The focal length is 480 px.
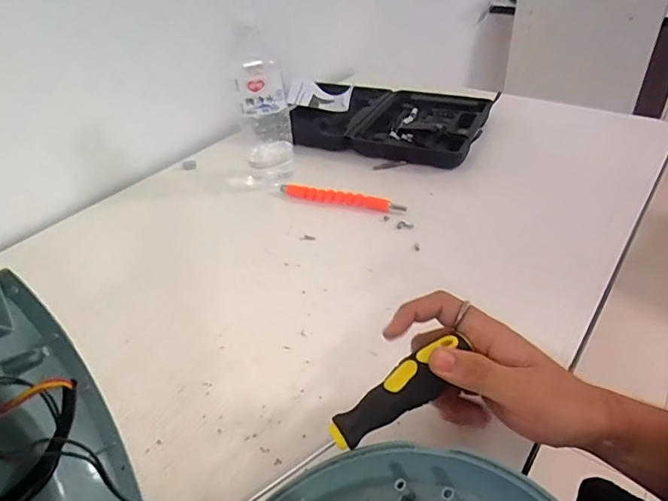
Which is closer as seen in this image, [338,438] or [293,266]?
[338,438]

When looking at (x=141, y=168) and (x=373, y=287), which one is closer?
(x=373, y=287)

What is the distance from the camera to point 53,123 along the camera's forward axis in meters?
0.60

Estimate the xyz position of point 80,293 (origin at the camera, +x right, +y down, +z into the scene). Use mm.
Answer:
(-259, 44, 490)

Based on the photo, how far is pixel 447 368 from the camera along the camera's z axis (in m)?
0.29

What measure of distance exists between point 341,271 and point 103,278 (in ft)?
0.83

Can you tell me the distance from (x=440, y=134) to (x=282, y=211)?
256 millimetres

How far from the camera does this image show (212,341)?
0.44 meters

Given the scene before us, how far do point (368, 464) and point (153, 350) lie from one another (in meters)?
0.24

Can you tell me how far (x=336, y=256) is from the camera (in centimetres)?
51.4

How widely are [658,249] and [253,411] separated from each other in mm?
1450

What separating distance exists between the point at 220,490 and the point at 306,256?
25.3 cm

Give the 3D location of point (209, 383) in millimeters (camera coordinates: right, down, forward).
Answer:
(-104, 111, 400)

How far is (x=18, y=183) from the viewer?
605mm

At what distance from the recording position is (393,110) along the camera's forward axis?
761 mm

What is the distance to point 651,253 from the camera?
1.41 m

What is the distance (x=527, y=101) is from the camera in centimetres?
82.4

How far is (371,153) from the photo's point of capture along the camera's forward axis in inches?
26.44

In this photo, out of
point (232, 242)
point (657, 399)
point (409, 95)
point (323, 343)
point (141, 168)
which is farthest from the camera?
point (657, 399)

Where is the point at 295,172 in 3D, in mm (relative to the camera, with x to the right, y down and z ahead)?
(-52, -104, 638)

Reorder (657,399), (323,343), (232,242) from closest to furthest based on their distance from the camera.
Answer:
(323,343) → (232,242) → (657,399)

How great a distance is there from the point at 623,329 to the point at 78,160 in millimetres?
1532

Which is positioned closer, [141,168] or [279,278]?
[279,278]
